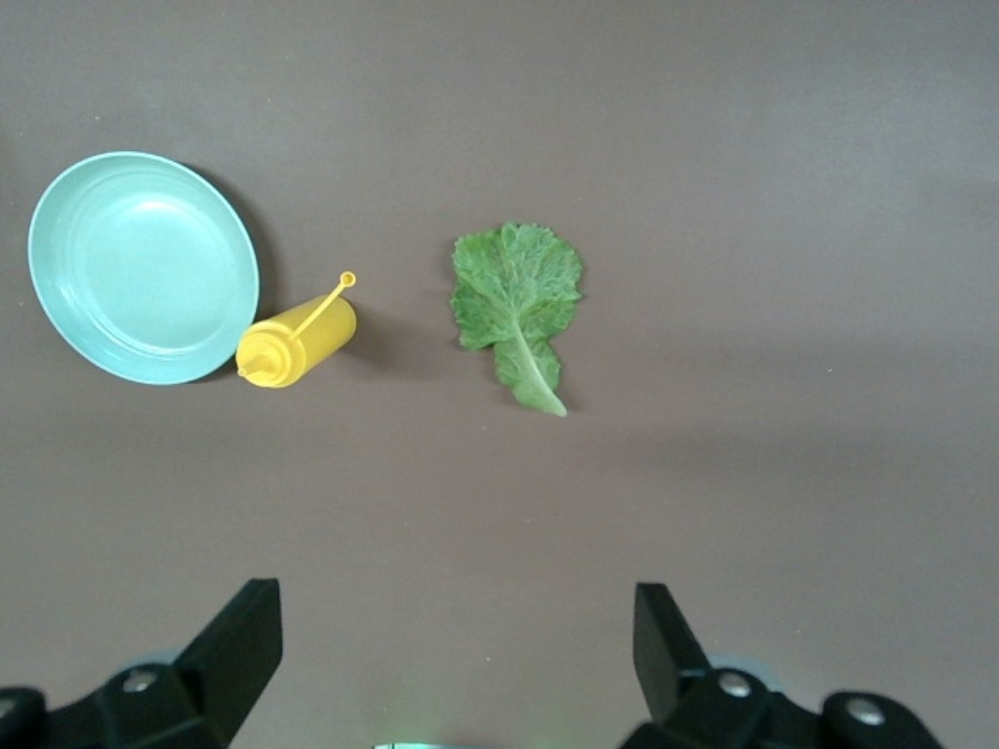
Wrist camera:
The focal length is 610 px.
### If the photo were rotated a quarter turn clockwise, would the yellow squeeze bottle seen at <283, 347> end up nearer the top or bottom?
Top

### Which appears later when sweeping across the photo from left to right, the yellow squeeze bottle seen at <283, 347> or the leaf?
The leaf

